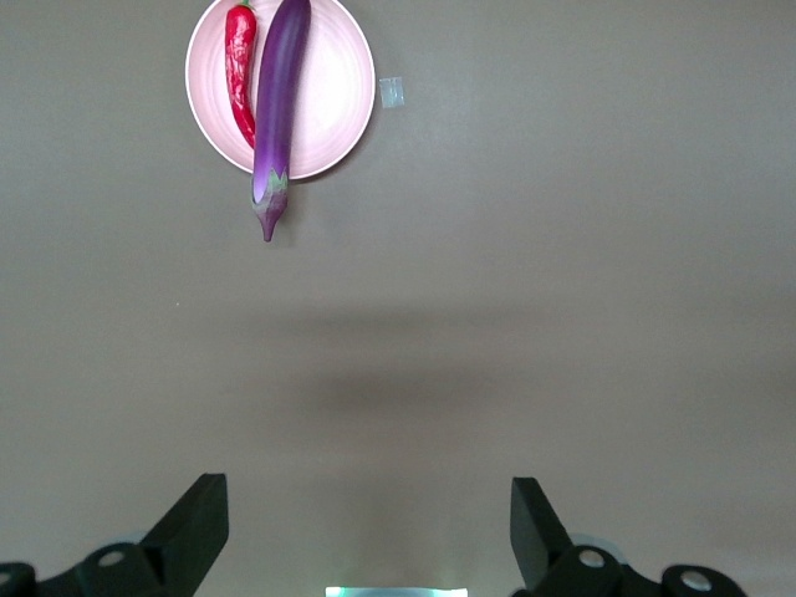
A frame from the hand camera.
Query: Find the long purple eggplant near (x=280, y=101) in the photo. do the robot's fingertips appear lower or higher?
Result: The robot's fingertips are lower in the photo.
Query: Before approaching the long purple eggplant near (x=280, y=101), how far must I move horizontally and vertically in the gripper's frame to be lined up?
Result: It's 0.113 m left and 0.238 m up in the gripper's frame.
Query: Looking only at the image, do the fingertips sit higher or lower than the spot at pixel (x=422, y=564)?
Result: The fingertips are higher in the image.
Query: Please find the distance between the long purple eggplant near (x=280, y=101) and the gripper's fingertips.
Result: My estimate: 0.431 m.
